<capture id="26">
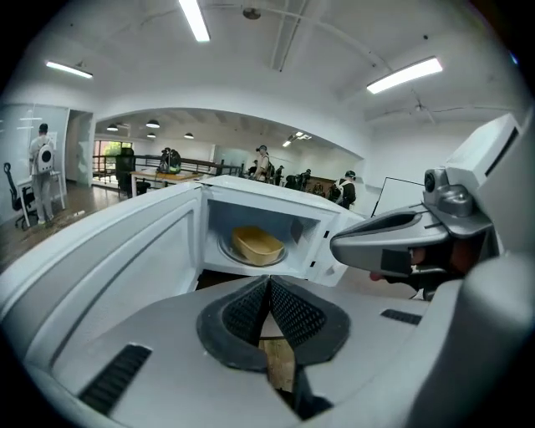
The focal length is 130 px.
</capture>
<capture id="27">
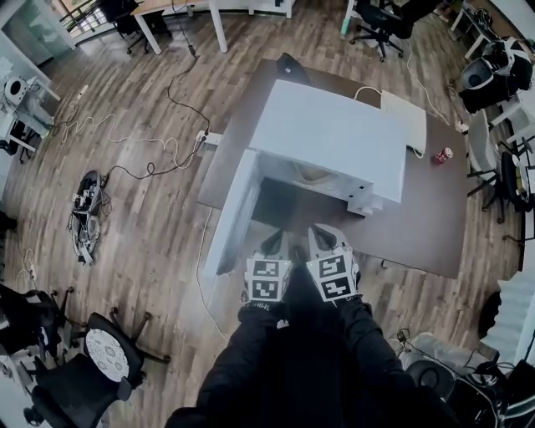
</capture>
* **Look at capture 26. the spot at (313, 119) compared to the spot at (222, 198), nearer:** spot at (222, 198)
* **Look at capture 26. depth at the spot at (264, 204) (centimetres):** 27.1
